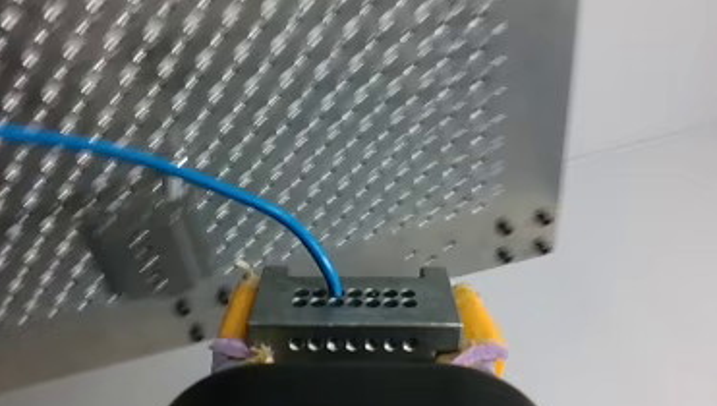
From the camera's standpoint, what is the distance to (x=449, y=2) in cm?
31.9

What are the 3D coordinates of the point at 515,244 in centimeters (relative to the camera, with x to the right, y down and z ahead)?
(12.0, 3.2, 44.7)

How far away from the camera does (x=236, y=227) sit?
377 mm

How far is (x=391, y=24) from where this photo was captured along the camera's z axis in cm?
31.9

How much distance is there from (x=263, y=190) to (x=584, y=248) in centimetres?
39.9

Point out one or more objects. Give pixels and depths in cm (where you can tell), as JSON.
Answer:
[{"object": "connector", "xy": [352, 302], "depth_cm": 11.5}, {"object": "grey block", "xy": [143, 248], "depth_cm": 37.1}, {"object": "table", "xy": [372, 113], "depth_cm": 34.9}, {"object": "blue cable", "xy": [130, 159]}]

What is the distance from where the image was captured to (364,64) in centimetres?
32.9

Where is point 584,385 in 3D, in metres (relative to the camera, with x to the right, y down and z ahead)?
(0.209, 0.169, 0.541)

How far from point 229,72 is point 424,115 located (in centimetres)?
11.9

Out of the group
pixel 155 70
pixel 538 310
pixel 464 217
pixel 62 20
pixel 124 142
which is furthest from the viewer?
pixel 538 310

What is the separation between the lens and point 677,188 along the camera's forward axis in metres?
0.687

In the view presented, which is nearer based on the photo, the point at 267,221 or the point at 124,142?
the point at 124,142

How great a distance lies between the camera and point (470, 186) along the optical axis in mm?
402

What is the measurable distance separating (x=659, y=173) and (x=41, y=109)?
64.8cm

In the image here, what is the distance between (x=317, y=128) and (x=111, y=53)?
0.118 metres

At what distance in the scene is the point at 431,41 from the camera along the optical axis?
33.0 centimetres

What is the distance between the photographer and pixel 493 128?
14.80 inches

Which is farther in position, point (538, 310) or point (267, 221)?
point (538, 310)
